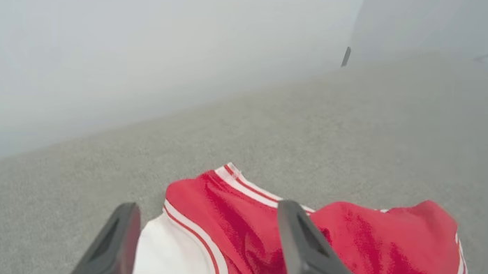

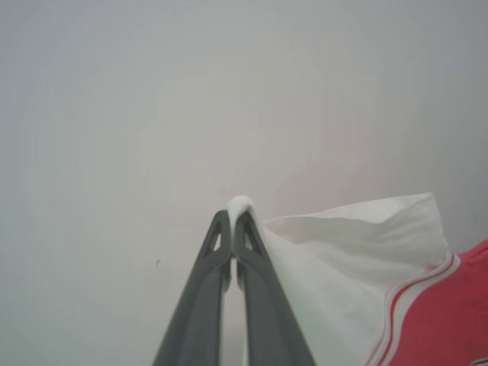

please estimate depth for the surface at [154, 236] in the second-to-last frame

29.0 cm

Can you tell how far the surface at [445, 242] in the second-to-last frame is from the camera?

27.1 cm

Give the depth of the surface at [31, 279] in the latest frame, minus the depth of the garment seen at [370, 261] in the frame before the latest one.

4.8 cm

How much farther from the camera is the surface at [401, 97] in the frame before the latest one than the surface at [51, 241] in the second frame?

23.9 cm

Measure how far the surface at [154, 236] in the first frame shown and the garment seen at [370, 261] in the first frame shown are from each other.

17.5 cm

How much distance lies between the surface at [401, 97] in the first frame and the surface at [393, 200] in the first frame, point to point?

22.4 cm

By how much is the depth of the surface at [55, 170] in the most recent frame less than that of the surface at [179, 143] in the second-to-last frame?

11.9 cm

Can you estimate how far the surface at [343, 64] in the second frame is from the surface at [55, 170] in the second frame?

37.6 cm

